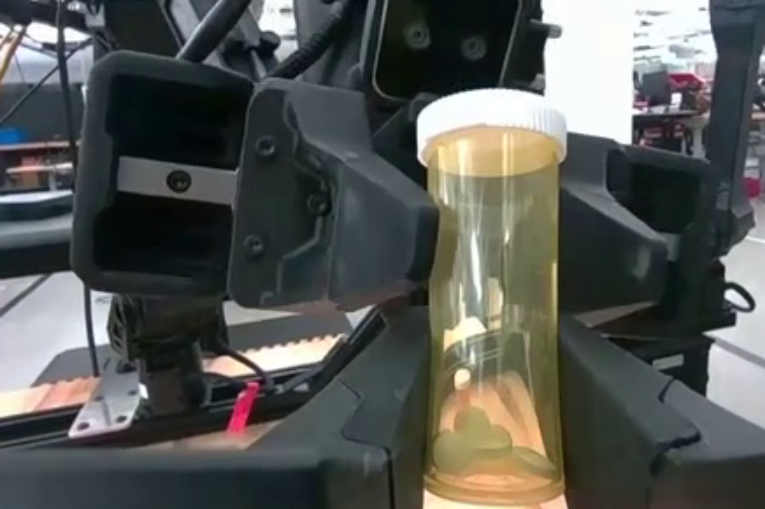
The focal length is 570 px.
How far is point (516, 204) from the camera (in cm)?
8.8
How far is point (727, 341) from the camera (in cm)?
258.5
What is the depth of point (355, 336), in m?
0.542
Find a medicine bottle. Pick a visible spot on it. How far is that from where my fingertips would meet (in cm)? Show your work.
Where the fingertips would meet: at (487, 333), depth ≈ 11.0 cm
Medicine bottle: at (490, 130), depth ≈ 9.0 cm
Forward = object depth - fingertip depth = 9.0 - 11.0 = -2.0 cm
Right of the fingertips ≈ -0.1 cm
Down from the fingertips ≈ -3.5 cm
Distance = √(forward² + right² + down²) = √((-2.0)² + (-0.1)² + (-3.5)²) = 4.0 cm
